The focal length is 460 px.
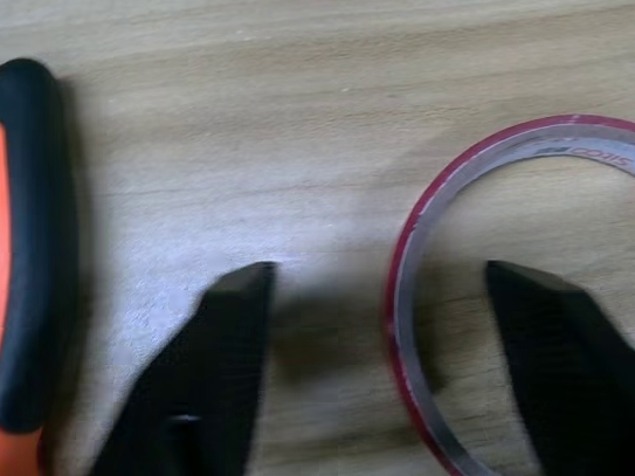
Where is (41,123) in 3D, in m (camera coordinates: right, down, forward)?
(-0.062, -0.026, 0.104)

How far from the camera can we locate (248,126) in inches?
4.74

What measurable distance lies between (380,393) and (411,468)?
18 mm

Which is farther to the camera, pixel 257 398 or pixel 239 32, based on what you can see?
pixel 239 32

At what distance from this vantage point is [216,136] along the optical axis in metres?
0.120

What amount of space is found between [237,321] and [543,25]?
115 millimetres

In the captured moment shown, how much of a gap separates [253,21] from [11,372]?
4.01 inches

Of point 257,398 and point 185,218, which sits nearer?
point 257,398

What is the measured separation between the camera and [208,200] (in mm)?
117

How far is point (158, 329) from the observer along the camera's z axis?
111 mm

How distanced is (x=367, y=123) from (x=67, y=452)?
0.107 meters

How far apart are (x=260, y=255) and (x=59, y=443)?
0.063 m

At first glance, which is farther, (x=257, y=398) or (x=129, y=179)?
(x=129, y=179)

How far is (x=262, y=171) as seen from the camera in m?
0.118

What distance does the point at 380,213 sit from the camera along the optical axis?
116 millimetres

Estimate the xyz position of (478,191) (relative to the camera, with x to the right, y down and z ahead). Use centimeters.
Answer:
(4.1, -1.2, 11.5)

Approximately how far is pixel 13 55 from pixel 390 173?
0.107m

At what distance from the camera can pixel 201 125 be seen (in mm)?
121

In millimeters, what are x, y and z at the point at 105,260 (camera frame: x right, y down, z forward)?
(-52, 5, 114)

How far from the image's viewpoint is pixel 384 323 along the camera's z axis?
0.362ft

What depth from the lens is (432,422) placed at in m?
0.098
